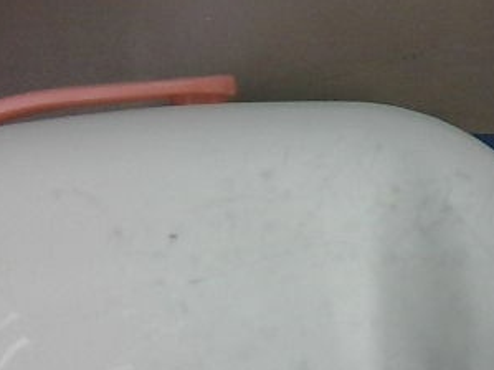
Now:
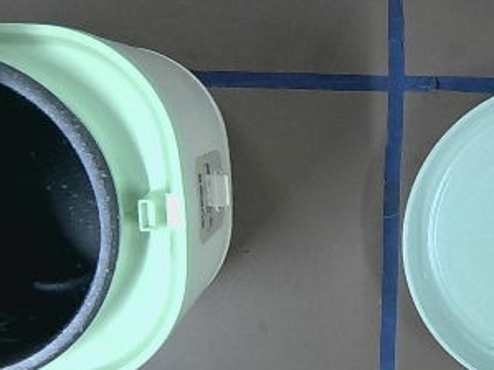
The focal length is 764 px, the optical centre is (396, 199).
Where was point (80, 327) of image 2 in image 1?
out of view
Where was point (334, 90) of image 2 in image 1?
out of view
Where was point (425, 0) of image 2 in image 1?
out of view
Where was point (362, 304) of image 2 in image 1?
out of view
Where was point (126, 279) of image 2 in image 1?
out of view
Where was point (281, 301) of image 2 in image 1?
out of view
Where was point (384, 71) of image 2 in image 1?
out of view
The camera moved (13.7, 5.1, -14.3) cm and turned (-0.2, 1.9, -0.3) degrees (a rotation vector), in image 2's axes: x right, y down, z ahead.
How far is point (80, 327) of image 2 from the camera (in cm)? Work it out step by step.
In image 1: out of view, so can't triangulate
Depth ≈ 31.1 cm
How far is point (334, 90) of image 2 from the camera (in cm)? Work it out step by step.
In image 1: out of view, so can't triangulate
Depth ≈ 48.2 cm
